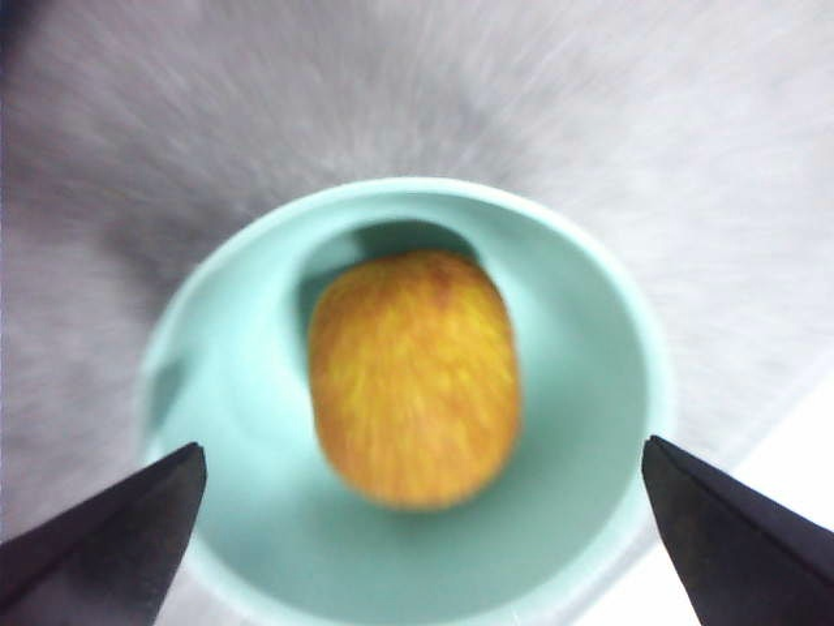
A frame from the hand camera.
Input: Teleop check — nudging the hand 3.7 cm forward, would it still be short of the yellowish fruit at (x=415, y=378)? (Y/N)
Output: N
